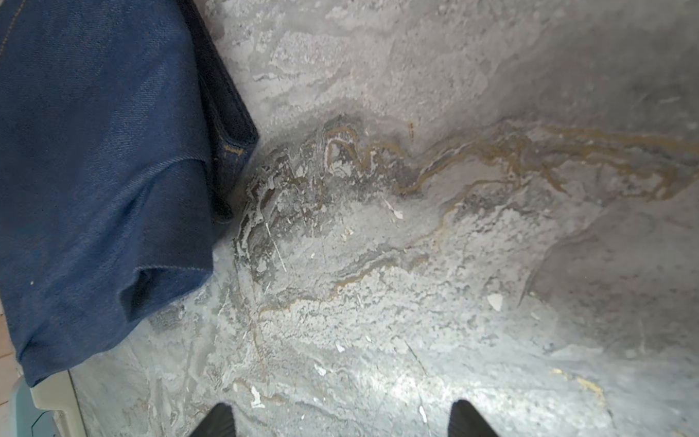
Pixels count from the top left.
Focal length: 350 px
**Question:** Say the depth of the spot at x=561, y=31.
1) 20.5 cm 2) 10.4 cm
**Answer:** 2

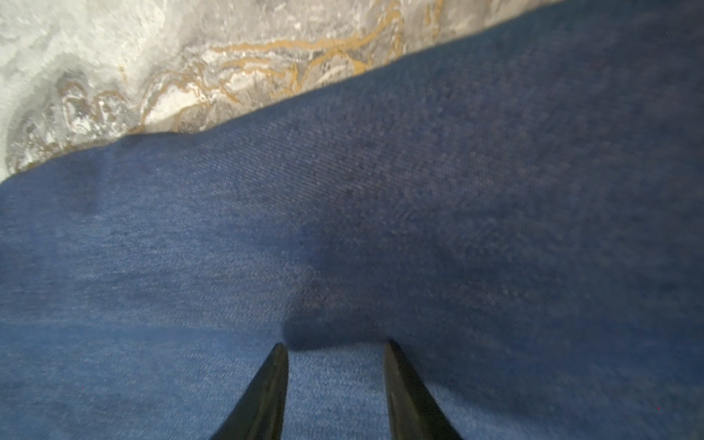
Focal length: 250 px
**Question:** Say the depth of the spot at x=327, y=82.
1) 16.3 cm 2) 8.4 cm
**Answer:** 2

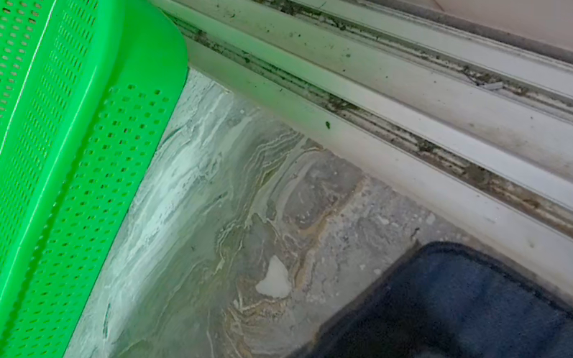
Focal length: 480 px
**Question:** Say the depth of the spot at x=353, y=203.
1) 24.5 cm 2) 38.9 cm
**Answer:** 1

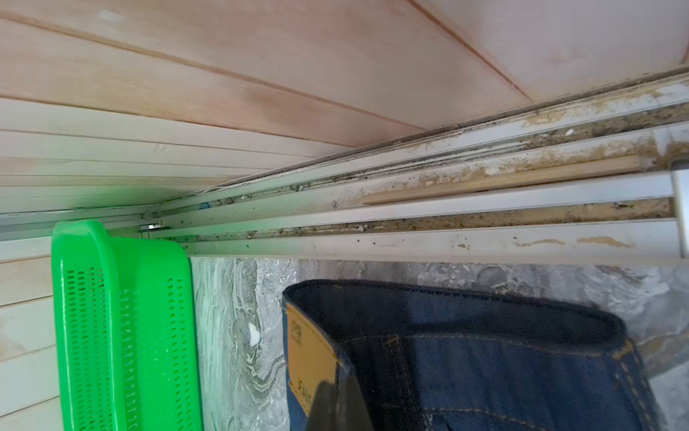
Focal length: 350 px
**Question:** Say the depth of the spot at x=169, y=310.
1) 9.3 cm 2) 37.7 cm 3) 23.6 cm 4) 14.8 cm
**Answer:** 2

